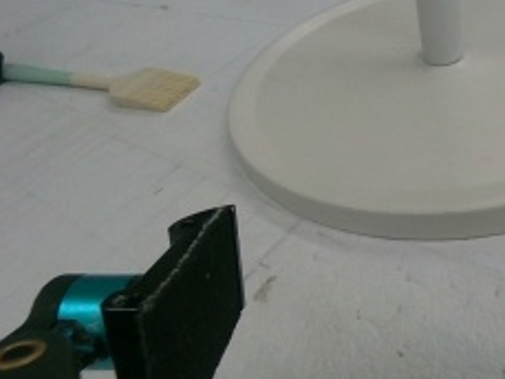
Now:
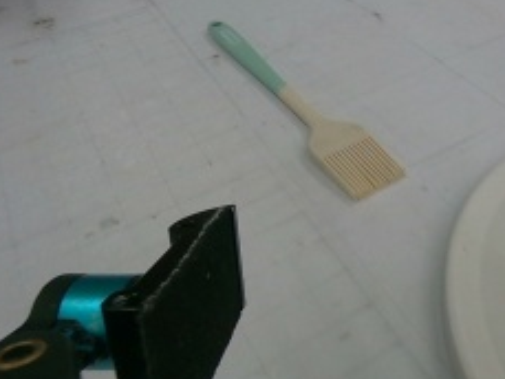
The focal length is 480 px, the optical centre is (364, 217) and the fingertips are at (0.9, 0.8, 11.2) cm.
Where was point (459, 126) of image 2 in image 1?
[239, 44]
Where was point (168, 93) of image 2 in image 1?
out of view
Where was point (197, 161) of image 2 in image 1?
[12, 140]
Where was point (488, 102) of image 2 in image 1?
[261, 25]
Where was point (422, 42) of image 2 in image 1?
[204, 10]
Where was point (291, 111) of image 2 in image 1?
[87, 88]
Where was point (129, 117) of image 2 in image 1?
out of view
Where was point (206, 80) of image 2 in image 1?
[12, 92]
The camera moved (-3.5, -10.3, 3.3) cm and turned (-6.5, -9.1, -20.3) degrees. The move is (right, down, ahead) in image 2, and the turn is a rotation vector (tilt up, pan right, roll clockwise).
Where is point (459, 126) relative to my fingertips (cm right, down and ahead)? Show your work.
Same point in image 1: (239, 44)
Lens distortion: small
Corrected for the turn = (239, 44) rotated by (6.5, 9.1, 20.3) degrees = (391, -37)
Shift in y = -37 - 126 = -163 px
Pixels from centre = -37 - 217 = -254 px
Depth = (focal length × move down - pixels from centre × move ahead) / shift = (480 × (-10.3) - (-254) × 3.3) / (-163) = (-4944 - (-838.2)) / (-163) = -4105.8 / (-163) = 25.2 cm
Right of the camera = (x - centre x) × depth / focal length = (459 - 364) × 25.2 / 480 = 5.0 cm
Down from the camera = (y - centre y) × depth / focal length = (126 - 217) × 25.2 / 480 = -4.8 cm
From the fingertips = (right, down, depth) - fingertips = (5.0, -4.8, 25.2) - (0.9, 0.8, 11.2) = (4.1, -5.6, 14.0) cm
Would closing now pinch that exact spot? no
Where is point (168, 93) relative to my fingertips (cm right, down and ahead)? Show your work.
Same point in image 1: out of view, so can't triangulate
Depth by eye ≈ 29.2 cm
Right of the camera = (x - centre x) × depth / focal length = (168 - 364) × 29.2 / 480 = -11.9 cm
Down from the camera = (y - centre y) × depth / focal length = (93 - 217) × 29.2 / 480 = -7.5 cm
From the fingertips = (right, down, depth) - fingertips = (-11.9, -7.5, 29.2) - (0.9, 0.8, 11.2) = (-12.8, -8.3, 18.0) cm
Would closing now pinch that exact spot? no
